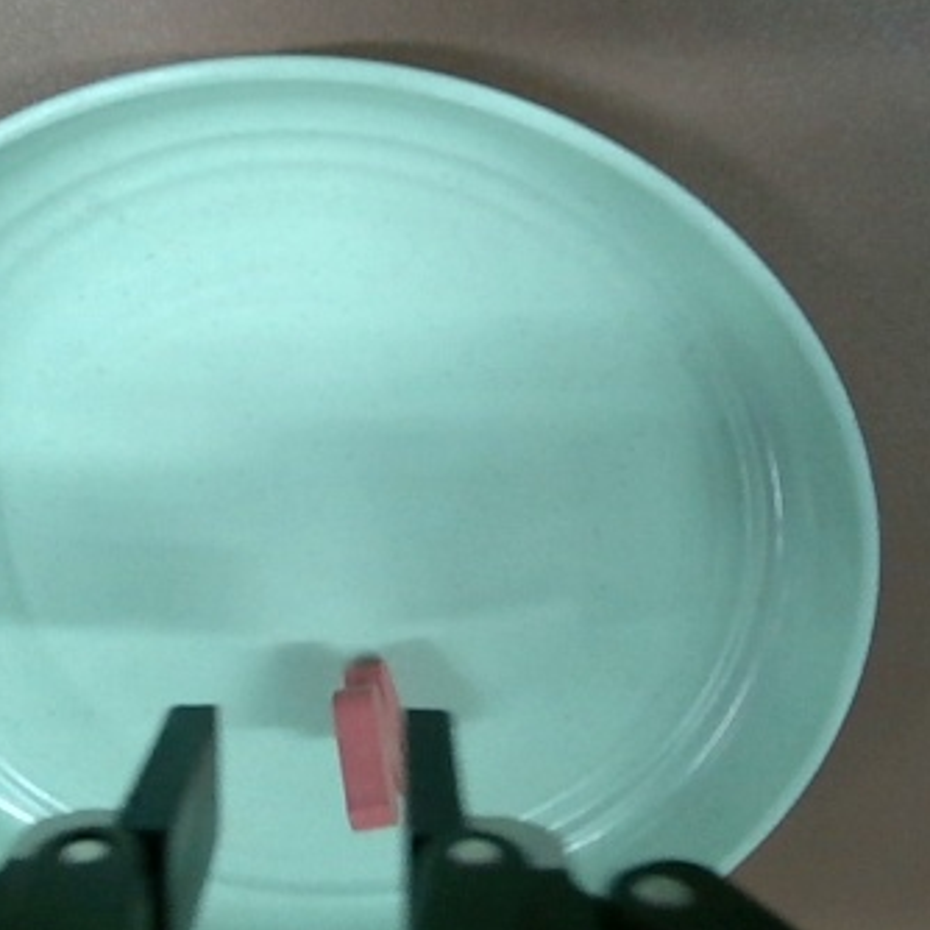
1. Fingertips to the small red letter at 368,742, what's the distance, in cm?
Around 3.7 cm, I'd say.
